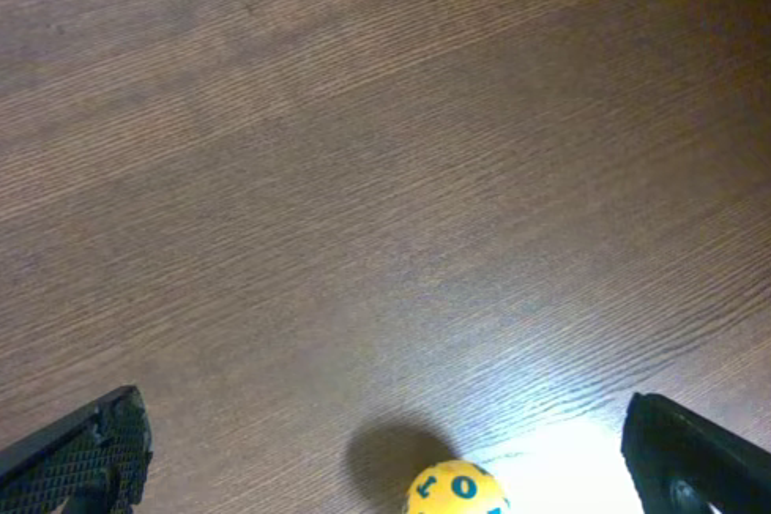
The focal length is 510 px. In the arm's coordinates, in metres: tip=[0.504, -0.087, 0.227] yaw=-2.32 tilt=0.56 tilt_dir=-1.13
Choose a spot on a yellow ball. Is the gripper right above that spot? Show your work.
Yellow ball: at (454, 489)
Going straight down, the gripper lands at: (308, 313)
Offset right in the image ≈ 0.079 m
Offset up in the image ≈ -0.094 m
Image right, in the arm's axes = (cos(yaw), sin(yaw)) = (cos(-2.32), sin(-2.32)) = (-0.681, -0.732)
Image up, in the arm's axes = (-sin(yaw), cos(yaw)) = (0.732, -0.681)
Move = offset right * image right + offset up * image up = 0.079 * (-0.681, -0.732) + (-0.094) * (0.732, -0.681) = (-0.123, 0.006) m
Target = tip + move = (0.504, -0.087) + (-0.123, 0.006) = (0.381, -0.081) m
Distance to move = sqrt((-0.123)^2 + 0.006^2) = 0.123 m
Lined up (within 0.02 m)? 0.123 >= 0.02, so no
